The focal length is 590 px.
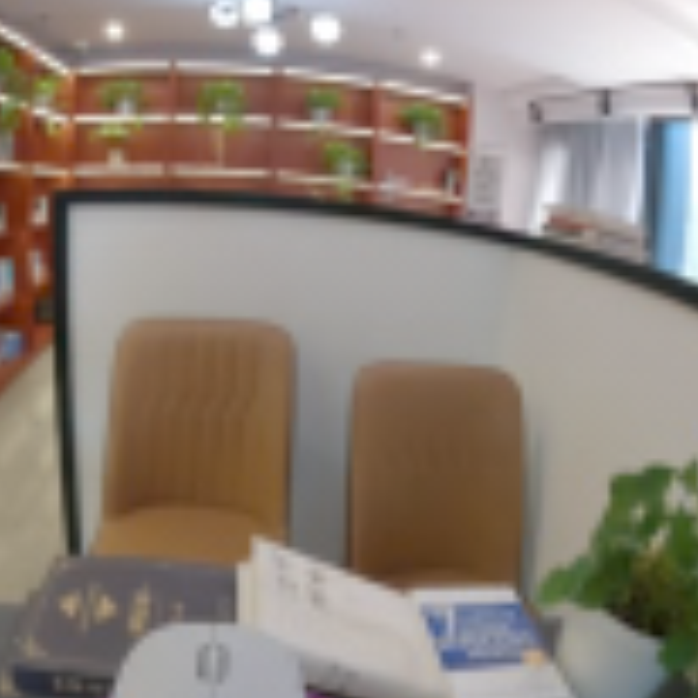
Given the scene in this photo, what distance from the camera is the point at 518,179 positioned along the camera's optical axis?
447.9cm

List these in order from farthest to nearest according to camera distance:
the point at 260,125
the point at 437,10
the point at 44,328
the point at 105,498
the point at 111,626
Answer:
the point at 260,125 > the point at 44,328 > the point at 437,10 > the point at 105,498 > the point at 111,626

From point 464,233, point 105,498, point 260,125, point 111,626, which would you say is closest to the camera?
point 111,626

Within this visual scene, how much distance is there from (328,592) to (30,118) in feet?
12.677

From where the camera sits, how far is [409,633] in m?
0.540

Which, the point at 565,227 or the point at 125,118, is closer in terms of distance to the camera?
the point at 565,227

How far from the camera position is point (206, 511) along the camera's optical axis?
4.161 feet

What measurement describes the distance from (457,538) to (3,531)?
176.6 centimetres

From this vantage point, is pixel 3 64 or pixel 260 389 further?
pixel 3 64

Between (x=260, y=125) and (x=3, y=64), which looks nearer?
(x=3, y=64)

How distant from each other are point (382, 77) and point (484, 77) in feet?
2.562

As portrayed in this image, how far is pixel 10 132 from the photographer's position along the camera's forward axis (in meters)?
3.036

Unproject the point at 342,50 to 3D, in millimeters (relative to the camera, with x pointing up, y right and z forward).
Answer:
(2188, 85, 3937)

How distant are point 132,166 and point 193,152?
0.476 metres

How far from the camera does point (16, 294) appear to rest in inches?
135.06

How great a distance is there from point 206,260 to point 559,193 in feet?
11.747

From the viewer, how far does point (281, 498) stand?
1284 millimetres

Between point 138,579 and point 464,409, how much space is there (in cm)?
78.9

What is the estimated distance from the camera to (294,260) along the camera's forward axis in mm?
1405

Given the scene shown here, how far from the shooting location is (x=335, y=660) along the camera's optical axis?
1.445 ft

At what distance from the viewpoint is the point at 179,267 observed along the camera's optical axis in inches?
53.51

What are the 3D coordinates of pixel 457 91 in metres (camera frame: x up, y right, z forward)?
(2.051, 0.956, 4.324)

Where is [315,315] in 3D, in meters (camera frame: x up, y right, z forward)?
(0.083, -0.079, 1.444)
